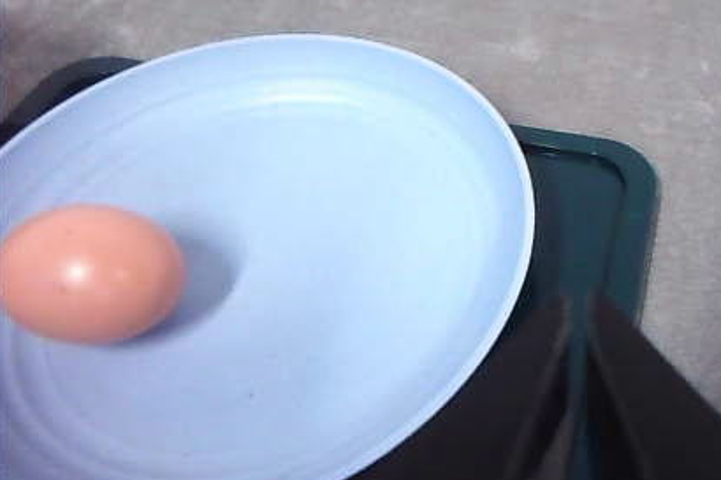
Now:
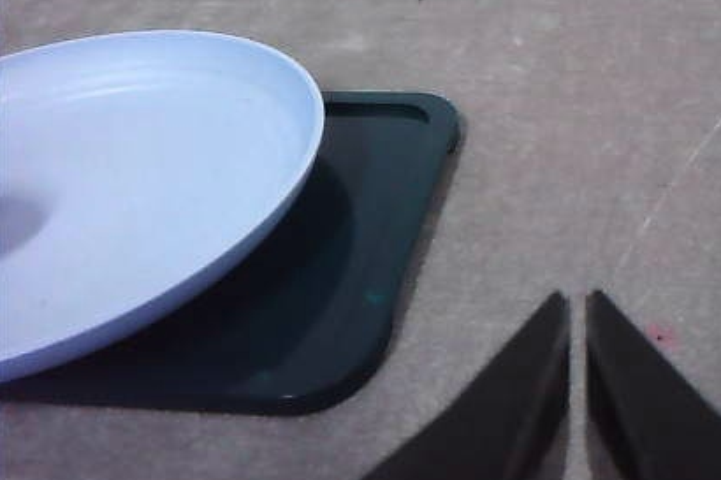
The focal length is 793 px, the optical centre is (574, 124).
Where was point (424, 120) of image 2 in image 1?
[619, 179]
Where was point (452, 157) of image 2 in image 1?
[650, 230]
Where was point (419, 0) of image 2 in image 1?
out of view
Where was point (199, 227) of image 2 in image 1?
[400, 306]
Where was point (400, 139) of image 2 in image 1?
[593, 200]
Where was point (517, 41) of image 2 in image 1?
[705, 66]
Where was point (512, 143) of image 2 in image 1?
[713, 217]
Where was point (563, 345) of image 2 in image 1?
on the gripper
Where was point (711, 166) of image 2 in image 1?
out of view
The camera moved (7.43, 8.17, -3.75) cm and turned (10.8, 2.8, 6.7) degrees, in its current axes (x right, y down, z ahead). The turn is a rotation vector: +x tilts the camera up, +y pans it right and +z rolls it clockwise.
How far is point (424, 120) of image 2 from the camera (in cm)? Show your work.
Same point in image 1: (619, 179)
Lens distortion: small
With the camera's turn undone = (619, 179) rotated by (-10.8, -2.8, -6.7) degrees = (596, 329)
Shift in y = 329 − 120 = 209 px
Pixels from centre = 329 − 124 = 205 px
Depth = (focal length × move down − pixels from centre × move ahead) / shift = (793 × 8.17 − 205 × (-3.75)) / 209 = (6478.81 − (-768.75)) / 209 = 7247.56 / 209 = 34.7 cm
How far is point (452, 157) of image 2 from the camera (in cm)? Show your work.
Same point in image 1: (650, 230)
Lens distortion: small
With the camera's turn undone = (650, 230) rotated by (-10.8, -2.8, -6.7) degrees = (635, 379)
Shift in y = 379 − 157 = 222 px
Pixels from centre = 379 − 124 = 255 px
Depth = (focal length × move down − pixels from centre × move ahead) / shift = (793 × 8.17 − 255 × (-3.75)) / 222 = (6478.81 − (-956.25)) / 222 = 7435.06 / 222 = 33.5 cm
